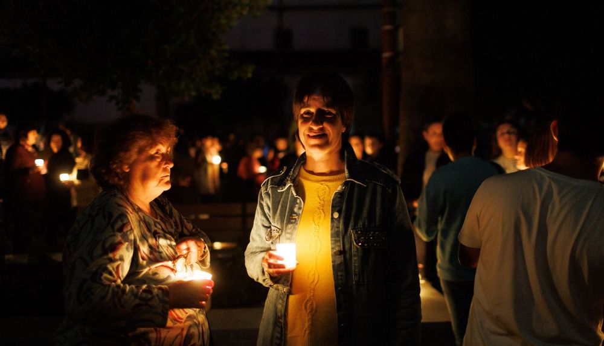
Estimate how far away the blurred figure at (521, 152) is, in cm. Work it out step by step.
Edges: (521, 138), (521, 169)
True size ≈ 36.7 cm
Apparent size = 169 − 138 = 31 px
Focal length ≈ 590 px
Distance = focal length × true size ÷ apparent size = 590 × 36.7 ÷ 31 = 698.5 cm
